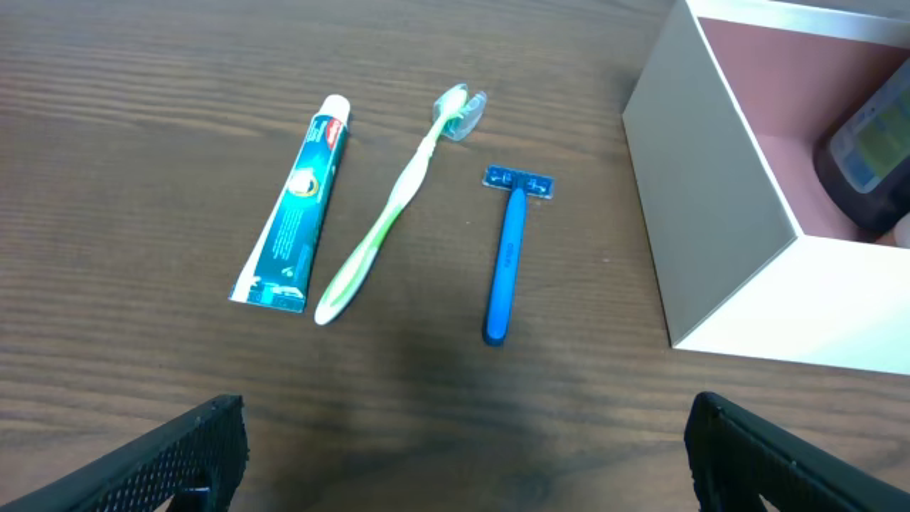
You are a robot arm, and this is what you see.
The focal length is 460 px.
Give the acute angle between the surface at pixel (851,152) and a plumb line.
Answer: 1 deg
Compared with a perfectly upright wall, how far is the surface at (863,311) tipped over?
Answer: 0 deg
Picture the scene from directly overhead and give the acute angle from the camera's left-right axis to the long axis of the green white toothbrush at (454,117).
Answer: 65 deg
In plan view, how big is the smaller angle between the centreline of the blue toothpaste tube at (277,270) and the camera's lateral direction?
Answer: 79 deg
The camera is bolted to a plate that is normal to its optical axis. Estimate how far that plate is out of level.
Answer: 36 deg
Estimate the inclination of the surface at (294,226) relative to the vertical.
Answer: 83 deg
